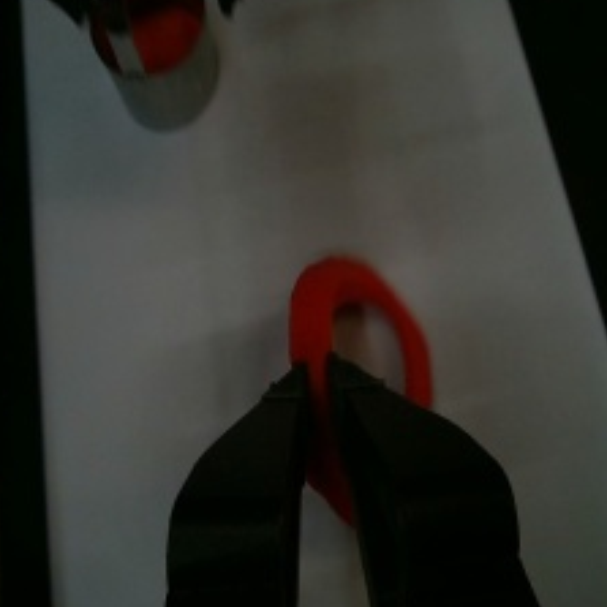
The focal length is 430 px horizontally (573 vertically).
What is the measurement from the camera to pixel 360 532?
11.1cm

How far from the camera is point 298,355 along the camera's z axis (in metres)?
0.14

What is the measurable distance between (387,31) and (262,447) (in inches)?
7.50

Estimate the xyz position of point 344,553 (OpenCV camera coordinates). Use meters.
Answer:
(0.017, 0.078, 0.174)

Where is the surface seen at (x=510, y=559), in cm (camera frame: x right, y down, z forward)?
(3.5, 3.2, 7.1)

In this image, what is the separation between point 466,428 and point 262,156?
0.438 feet

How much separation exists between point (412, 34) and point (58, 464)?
22.9 centimetres

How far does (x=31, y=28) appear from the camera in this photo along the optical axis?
0.23m

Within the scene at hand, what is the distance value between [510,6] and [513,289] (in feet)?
0.38

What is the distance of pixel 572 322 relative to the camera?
0.19 meters

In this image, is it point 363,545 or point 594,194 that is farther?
point 594,194

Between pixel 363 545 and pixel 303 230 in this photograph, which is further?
pixel 303 230

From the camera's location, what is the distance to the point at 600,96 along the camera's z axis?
8.25 inches

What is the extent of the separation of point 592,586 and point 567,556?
0.01 meters

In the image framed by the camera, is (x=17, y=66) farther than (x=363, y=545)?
Yes

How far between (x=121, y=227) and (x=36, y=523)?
10.4 cm

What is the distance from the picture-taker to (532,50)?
21.6cm

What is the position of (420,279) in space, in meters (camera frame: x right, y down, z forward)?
(0.054, -0.008, 0.195)

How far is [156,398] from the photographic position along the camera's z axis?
0.19 m

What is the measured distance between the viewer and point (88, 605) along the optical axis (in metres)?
0.17

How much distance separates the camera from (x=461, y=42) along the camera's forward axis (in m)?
0.22
